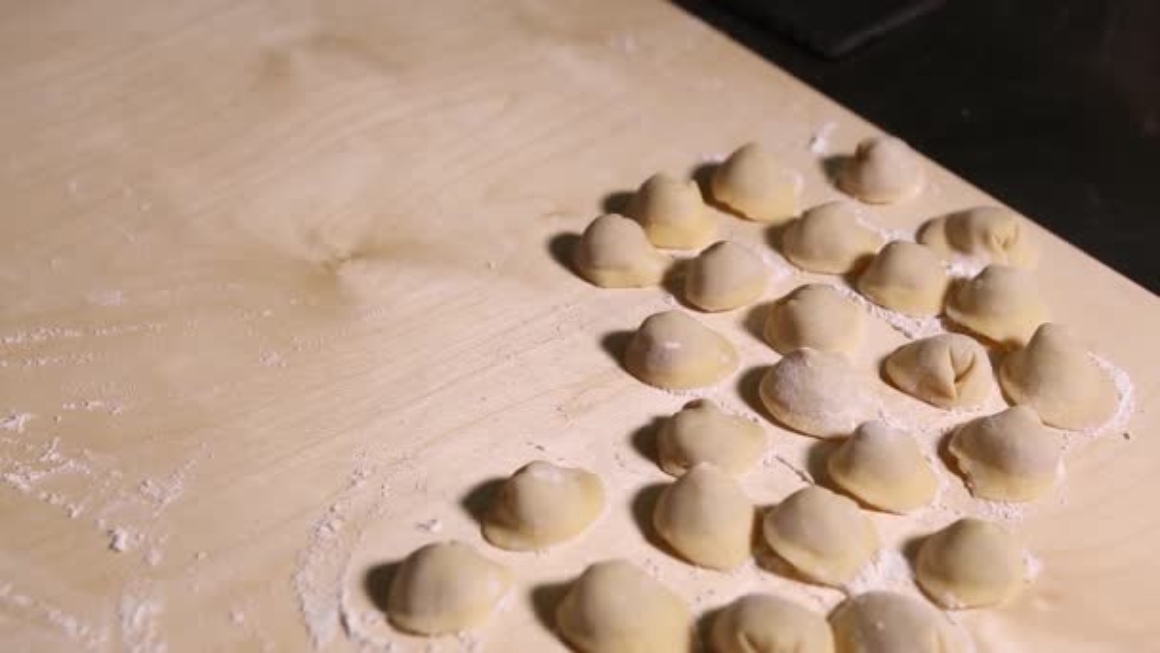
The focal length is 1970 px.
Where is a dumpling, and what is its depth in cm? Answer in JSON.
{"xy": [1059, 380], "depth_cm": 64.4}
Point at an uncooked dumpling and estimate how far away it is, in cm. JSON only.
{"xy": [445, 589], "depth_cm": 58.0}
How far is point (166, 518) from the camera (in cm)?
61.0
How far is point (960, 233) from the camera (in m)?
0.710
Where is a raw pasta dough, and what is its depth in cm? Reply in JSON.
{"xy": [542, 506], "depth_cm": 60.1}
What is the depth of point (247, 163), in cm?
75.1
